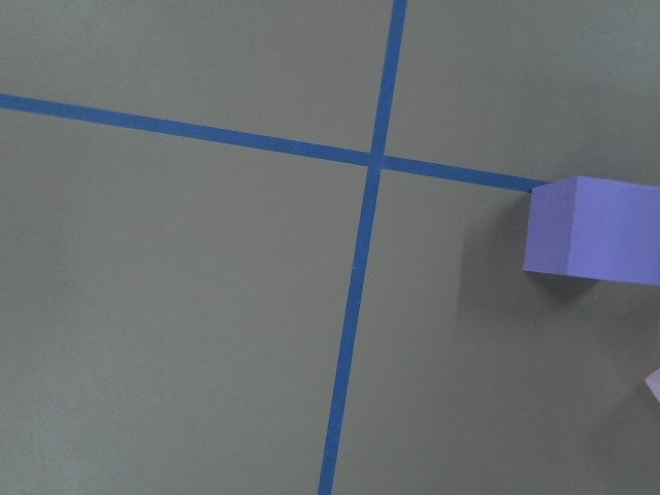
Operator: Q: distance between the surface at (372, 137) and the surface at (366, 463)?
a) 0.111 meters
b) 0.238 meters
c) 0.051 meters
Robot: b) 0.238 meters
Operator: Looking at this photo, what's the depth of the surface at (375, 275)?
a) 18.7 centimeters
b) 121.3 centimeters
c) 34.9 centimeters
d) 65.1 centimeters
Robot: c) 34.9 centimeters
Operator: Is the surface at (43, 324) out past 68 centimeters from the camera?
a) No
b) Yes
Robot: a) No
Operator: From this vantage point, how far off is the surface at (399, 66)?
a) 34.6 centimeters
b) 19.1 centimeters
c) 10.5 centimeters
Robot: a) 34.6 centimeters
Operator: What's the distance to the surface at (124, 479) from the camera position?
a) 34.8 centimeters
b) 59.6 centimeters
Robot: a) 34.8 centimeters
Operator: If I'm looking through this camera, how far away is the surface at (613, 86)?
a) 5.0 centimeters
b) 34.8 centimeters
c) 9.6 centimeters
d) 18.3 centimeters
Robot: b) 34.8 centimeters
